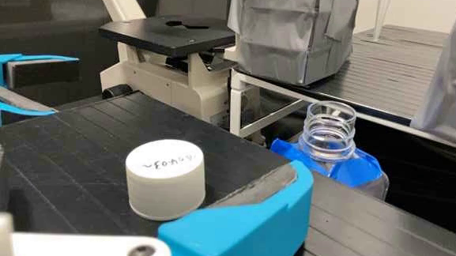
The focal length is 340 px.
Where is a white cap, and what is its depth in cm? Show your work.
Location: (166, 178)
Opposite edges: (127, 182), (204, 177)
Size in pixels = √((204 − 127)² + (182 − 177)²) = 77 px
Actual size ≈ 3.7 cm
Depth = focal length × actual size ÷ size in pixels = 340 × 3.7 ÷ 77 = 16.3 cm
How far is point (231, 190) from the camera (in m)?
0.195
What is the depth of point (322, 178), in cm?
20.6
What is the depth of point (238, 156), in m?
0.227
